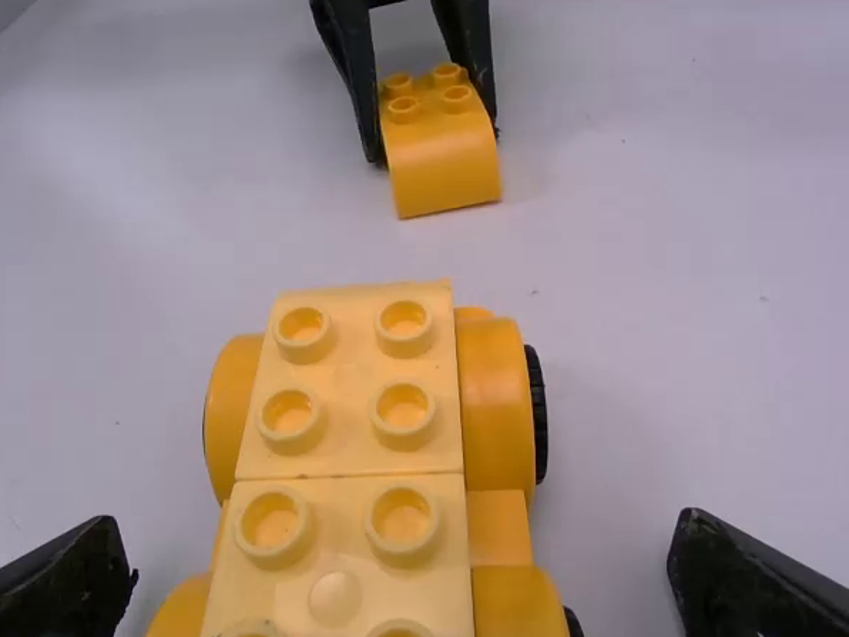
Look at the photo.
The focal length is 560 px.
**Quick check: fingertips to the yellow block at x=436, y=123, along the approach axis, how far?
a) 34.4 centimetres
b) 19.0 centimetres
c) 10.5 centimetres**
c

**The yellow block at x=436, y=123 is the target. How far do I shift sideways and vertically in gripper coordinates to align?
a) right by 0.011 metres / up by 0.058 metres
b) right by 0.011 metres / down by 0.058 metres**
a

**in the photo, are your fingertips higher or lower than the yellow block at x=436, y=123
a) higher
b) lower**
b

